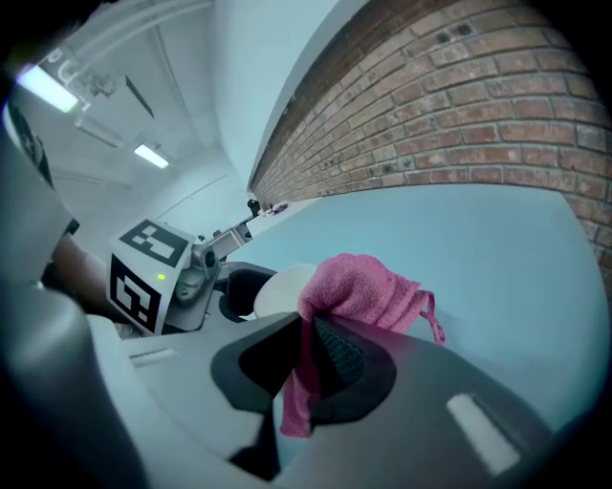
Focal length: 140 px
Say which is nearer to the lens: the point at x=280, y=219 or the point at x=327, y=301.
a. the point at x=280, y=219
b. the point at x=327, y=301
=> b.
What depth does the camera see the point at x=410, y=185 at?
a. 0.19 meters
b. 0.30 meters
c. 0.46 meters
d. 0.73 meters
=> c.
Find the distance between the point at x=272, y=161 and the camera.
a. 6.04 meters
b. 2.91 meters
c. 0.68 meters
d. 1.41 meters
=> d.
